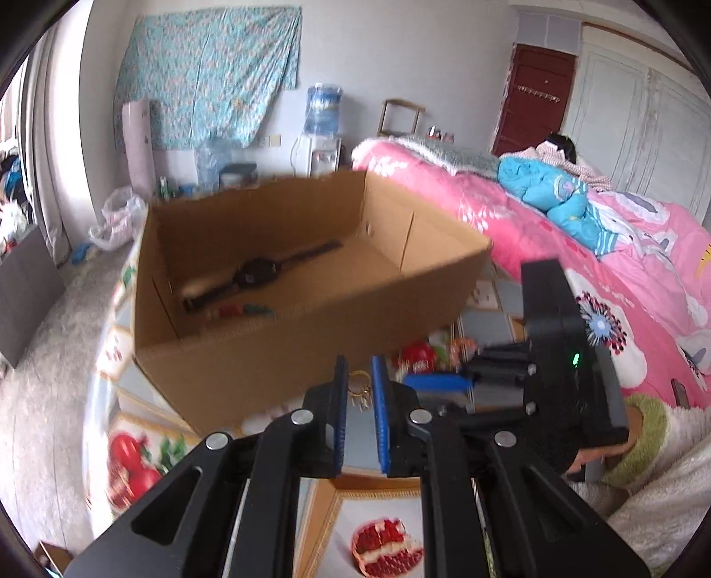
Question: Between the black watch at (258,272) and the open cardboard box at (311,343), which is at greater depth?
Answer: The black watch

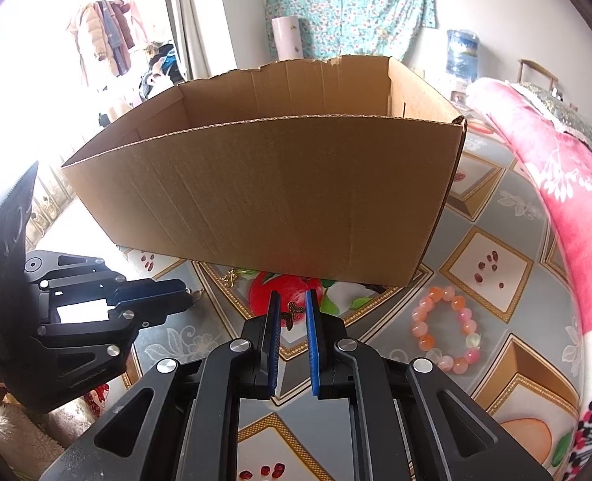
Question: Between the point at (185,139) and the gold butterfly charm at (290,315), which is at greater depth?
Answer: The gold butterfly charm at (290,315)

